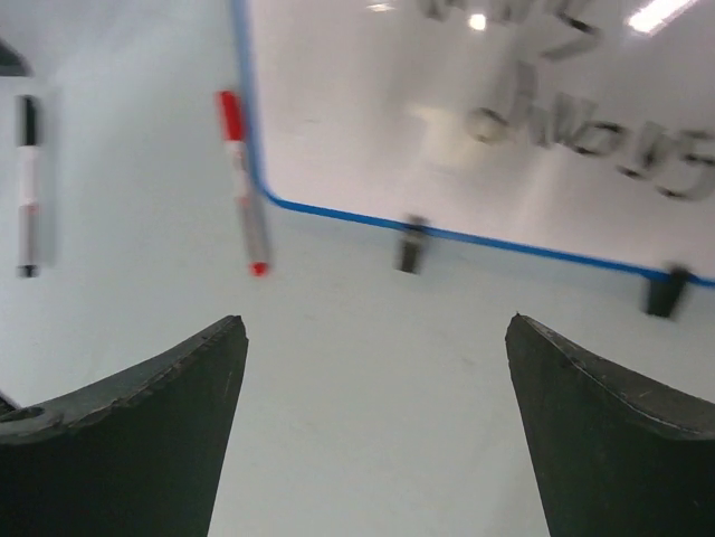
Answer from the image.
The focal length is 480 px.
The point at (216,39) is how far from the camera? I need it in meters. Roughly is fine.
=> Approximately 0.38 m
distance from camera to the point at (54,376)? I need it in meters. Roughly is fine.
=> Approximately 0.35 m
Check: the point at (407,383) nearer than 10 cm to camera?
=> No
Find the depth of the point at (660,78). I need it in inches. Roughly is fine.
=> Approximately 8 in
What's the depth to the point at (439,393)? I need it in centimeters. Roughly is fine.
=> Approximately 30 cm
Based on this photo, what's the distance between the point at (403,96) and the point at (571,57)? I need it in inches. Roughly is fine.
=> Approximately 3 in
